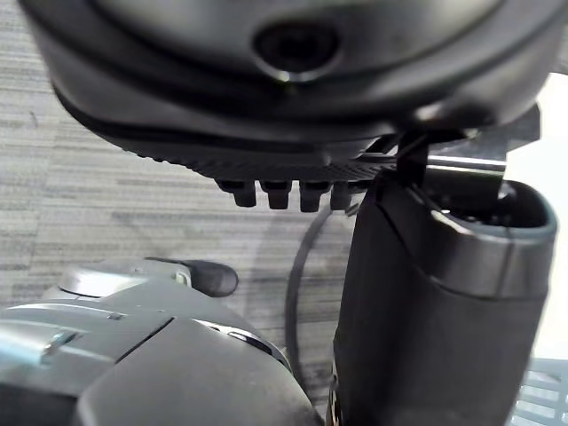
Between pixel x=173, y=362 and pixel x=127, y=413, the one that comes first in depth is pixel x=127, y=413.
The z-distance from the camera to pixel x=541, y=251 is 4 centimetres.
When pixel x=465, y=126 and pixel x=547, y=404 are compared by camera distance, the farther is pixel x=547, y=404.
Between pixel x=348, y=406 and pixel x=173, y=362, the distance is 6 centimetres.
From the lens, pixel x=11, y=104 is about 52 centimetres away.
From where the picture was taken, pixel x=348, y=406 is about 7 centimetres away.
